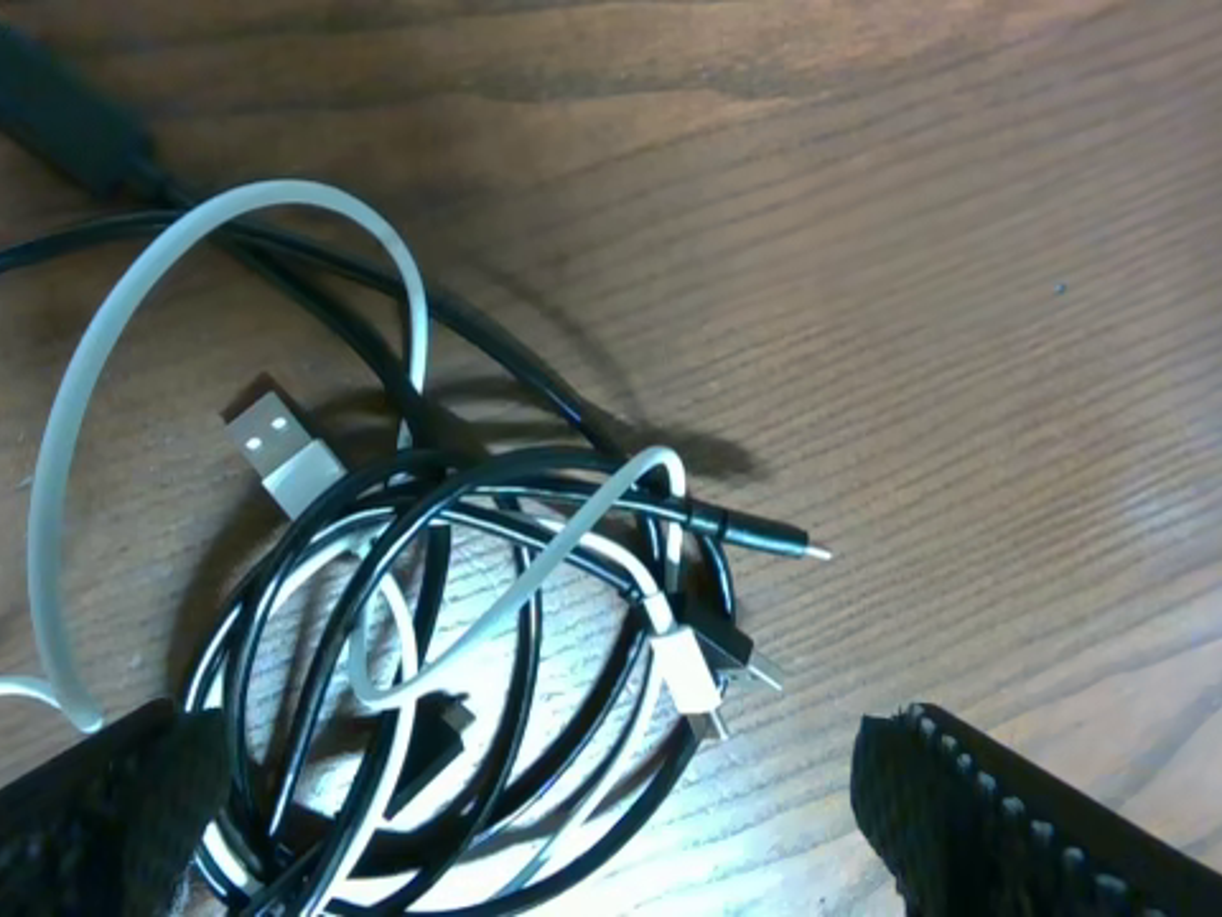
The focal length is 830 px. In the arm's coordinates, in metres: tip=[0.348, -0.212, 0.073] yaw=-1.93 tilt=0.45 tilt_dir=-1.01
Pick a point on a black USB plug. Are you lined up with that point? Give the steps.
Black USB plug: pixel (11, 80)
Spot straight below the gripper: (438, 592)
Error right in the picture ~ -0.069 m
Error up in the picture ~ 0.090 m
Picture right, in the arm's axes = (cos(yaw), sin(yaw)) = (cos(-1.93), sin(-1.93)) = (-0.352, -0.936)
Picture up, in the arm's axes = (-sin(yaw), cos(yaw)) = (0.936, -0.352)
Move = error right * picture right + error up * picture up = -0.069 * (-0.352, -0.936) + 0.090 * (0.936, -0.352) = (0.109, 0.033) m
New position = tip + move = (0.348, -0.212) + (0.109, 0.033) = (0.457, -0.179) m
Distance to move = sqrt(0.109**2 + 0.033**2) = 0.114 m
Lined up (within 0.02 m)? 0.114 >= 0.02, so no
